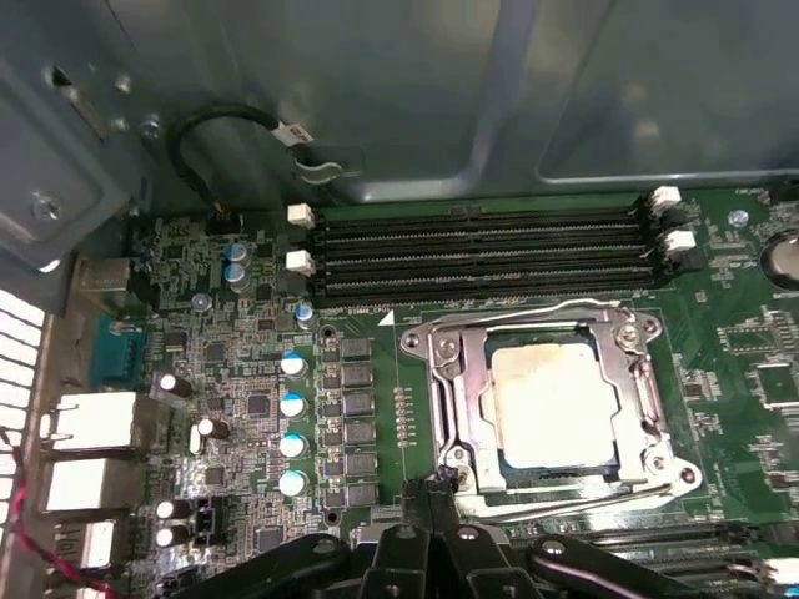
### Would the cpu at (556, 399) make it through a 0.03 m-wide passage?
No.

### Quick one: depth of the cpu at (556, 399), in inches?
The depth is 7.0 in.

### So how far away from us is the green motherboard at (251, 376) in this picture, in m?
It's about 0.188 m away.

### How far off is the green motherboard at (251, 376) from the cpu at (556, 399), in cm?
Approximately 11.4 cm.

